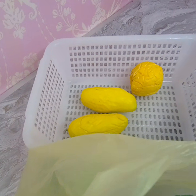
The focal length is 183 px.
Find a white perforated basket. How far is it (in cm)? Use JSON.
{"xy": [125, 39], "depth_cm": 40.4}
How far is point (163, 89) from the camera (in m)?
0.445
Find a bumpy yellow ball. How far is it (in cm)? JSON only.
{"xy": [146, 79], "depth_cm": 39.1}
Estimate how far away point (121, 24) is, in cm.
59.9
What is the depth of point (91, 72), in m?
0.469
